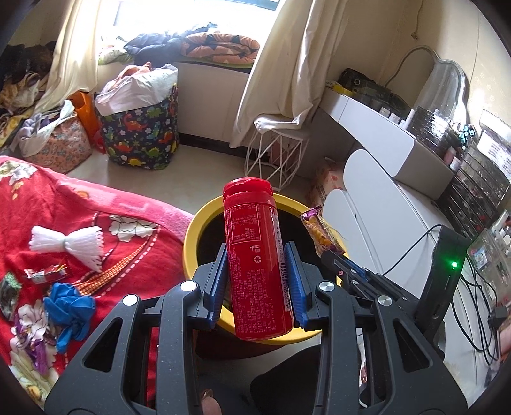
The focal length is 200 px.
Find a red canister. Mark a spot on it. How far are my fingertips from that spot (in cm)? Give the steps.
Where the fingertips would meet: at (255, 254), depth ~ 13.1 cm
Red canister: at (255, 255), depth ~ 9.8 cm
Forward = object depth - fingertip depth = 9.8 - 13.1 = -3.3 cm
Right of the fingertips ~ 0.0 cm
Down from the fingertips ~ -0.8 cm
Total distance = sqrt(forward**2 + right**2 + down**2) = sqrt((-3.3)**2 + 0.0**2 + (-0.8)**2) = 3.4 cm
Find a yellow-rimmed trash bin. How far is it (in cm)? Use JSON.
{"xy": [195, 230], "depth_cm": 26.9}
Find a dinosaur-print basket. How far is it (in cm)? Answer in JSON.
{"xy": [141, 137], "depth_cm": 90.9}
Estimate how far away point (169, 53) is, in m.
0.90
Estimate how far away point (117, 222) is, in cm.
24.3
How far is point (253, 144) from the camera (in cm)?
128.6
